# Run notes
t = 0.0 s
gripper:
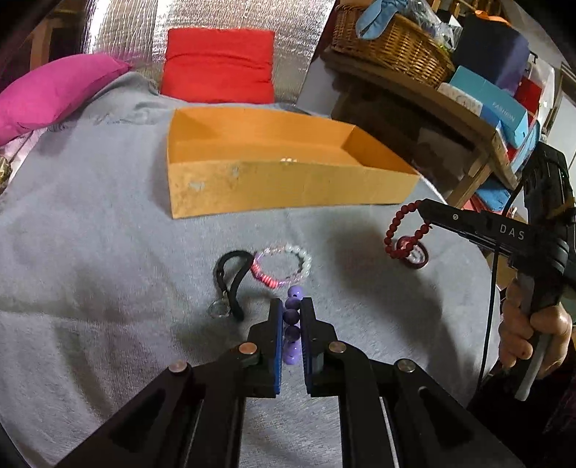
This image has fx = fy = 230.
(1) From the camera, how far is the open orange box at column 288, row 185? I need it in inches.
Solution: 9.2 in
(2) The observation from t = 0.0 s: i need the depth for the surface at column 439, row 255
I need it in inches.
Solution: 11.6 in
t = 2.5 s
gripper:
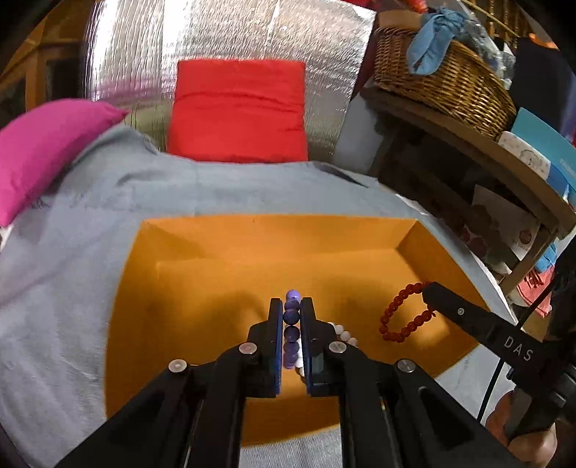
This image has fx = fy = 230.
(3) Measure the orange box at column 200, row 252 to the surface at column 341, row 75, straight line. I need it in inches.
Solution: 30.1 in
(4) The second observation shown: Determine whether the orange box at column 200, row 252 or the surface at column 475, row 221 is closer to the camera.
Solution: the orange box at column 200, row 252
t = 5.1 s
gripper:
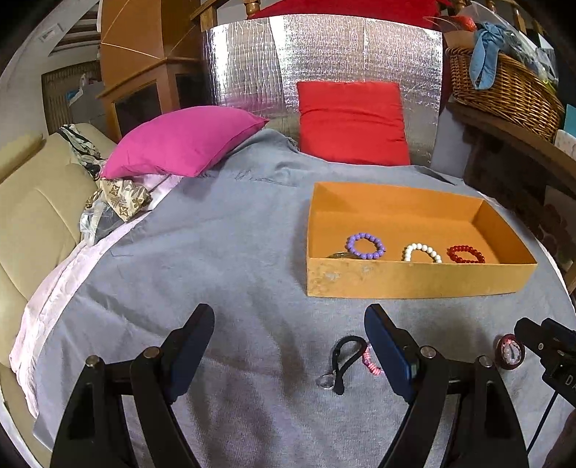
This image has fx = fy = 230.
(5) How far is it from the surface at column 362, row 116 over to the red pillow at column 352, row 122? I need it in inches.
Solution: 1.9 in
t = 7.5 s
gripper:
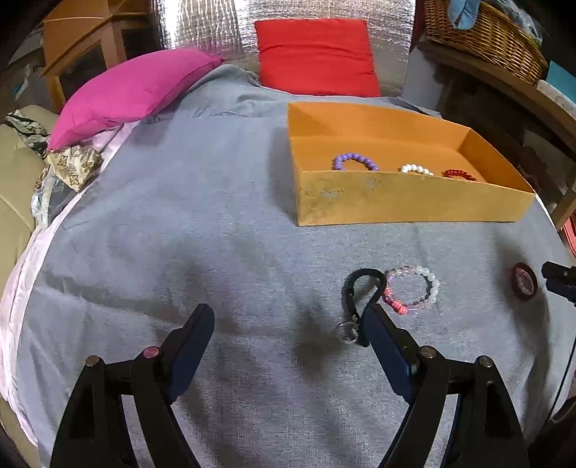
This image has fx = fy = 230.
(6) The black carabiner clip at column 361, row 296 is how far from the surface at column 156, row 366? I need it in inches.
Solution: 6.0 in
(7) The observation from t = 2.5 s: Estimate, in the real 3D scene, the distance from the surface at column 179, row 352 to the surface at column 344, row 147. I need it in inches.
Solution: 36.4 in
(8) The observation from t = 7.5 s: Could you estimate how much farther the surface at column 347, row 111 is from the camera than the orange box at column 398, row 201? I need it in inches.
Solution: 4.4 in
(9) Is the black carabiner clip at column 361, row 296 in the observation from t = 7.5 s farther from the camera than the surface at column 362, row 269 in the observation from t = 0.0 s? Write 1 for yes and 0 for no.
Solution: 0
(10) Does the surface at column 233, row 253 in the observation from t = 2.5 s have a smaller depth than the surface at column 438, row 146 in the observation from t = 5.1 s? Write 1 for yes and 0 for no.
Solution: 1
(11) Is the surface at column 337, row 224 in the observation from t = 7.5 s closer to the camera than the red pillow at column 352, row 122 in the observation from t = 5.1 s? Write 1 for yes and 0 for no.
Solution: 1
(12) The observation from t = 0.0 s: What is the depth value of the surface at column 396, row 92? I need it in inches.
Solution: 21.8 in
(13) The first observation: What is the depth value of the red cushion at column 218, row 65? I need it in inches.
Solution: 22.5 in
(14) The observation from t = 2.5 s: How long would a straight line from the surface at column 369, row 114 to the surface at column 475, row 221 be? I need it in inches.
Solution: 22.9 in
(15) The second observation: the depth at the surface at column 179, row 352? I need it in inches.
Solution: 6.2 in
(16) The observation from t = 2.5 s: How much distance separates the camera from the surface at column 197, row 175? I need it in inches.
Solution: 15.7 in
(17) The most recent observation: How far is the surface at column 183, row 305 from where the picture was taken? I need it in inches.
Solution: 6.7 in
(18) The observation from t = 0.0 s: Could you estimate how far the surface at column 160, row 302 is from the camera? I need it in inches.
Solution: 5.9 in
